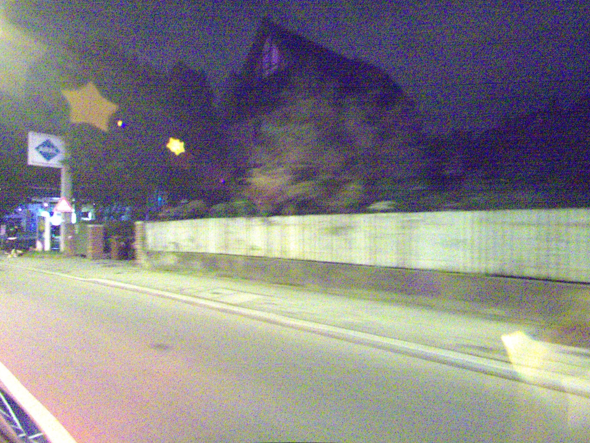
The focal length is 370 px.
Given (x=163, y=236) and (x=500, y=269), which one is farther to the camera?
(x=163, y=236)

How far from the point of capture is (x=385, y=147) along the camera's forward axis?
26.5ft

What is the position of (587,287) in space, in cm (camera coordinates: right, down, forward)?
(373, 81, 467)

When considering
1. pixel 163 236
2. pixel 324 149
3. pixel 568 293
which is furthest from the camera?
pixel 163 236

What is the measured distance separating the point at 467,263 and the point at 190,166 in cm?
2640

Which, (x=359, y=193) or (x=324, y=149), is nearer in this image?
(x=359, y=193)

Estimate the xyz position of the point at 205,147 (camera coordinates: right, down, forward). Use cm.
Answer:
(-775, -619, 3186)

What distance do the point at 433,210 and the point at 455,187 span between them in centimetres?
92

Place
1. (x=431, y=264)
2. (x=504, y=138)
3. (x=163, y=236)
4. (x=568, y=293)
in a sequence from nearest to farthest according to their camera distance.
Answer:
(x=568, y=293) < (x=431, y=264) < (x=163, y=236) < (x=504, y=138)

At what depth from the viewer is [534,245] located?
201 inches

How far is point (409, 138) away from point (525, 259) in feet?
13.5

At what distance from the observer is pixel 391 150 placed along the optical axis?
7.96m

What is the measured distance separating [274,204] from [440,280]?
17.8 ft

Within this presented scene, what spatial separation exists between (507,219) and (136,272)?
10.3m

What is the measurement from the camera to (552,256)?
514 cm

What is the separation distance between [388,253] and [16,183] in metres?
31.7

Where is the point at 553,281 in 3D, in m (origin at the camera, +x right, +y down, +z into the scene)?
(3.46, 0.78, 4.89)

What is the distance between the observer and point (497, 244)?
213 inches

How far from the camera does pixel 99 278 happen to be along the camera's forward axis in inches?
411

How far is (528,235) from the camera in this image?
17.1 feet

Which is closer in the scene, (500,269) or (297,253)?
(500,269)

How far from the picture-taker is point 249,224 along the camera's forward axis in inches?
360

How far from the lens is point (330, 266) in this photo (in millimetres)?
7363
